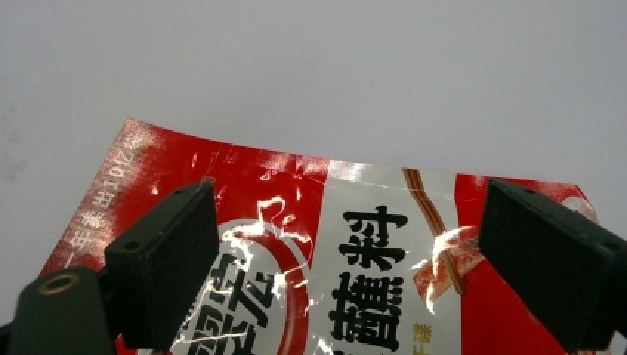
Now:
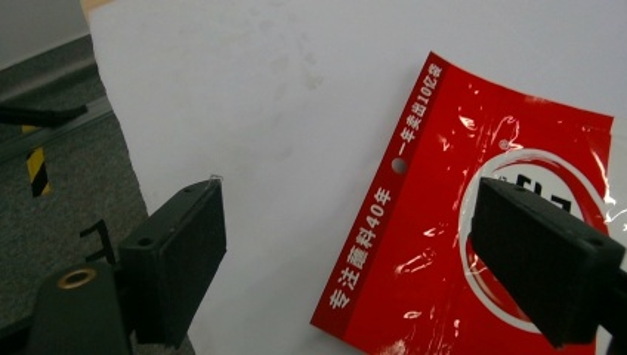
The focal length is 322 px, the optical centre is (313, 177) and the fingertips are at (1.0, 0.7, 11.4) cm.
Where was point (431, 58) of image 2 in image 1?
[127, 127]
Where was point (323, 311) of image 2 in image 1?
out of view
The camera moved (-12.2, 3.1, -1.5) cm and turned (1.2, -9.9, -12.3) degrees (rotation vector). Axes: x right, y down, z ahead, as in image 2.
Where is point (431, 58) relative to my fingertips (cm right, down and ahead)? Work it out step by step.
In image 1: (127, 127)
Lens distortion: small
Corrected for the turn = (127, 127) rotated by (-1.2, 9.9, 12.3) degrees = (208, 108)
Parallax in x = 208 - 431 = -223 px
Pixels from centre = 208 - 313 = -105 px
Depth = (focal length · move right - pixels from centre · move ahead) / parallax = (322 · (-12.2) - (-105) · (-1.5)) / (-223) = (-3928.4 - 157.5) / (-223) = -4085.9 / (-223) = 18.3 cm
Right of the camera = (x - centre x) · depth / focal length = (431 - 313) · 18.3 / 322 = 6.7 cm
Down from the camera = (y - centre y) · depth / focal length = (58 - 177) · 18.3 / 322 = -6.8 cm
From the fingertips = (right, down, depth) - fingertips = (6.7, -6.8, 18.3) - (1.0, 0.7, 11.4) = (5.7, -7.5, 6.9) cm
Is that point where the fingertips would close? no
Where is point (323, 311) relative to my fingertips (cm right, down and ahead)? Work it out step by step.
In image 1: out of view, so can't triangulate
Depth by eye ≈ 12.7 cm
Right of the camera = (x - centre x) · depth / focal length = (323 - 313) · 12.7 / 322 = 0.4 cm
Down from the camera = (y - centre y) · depth / focal length = (311 - 177) · 12.7 / 322 = 5.3 cm
From the fingertips = (right, down, depth) - fingertips = (0.4, 5.3, 12.7) - (1.0, 0.7, 11.4) = (-0.6, 4.6, 1.3) cm
Is that point where the fingertips would close? no
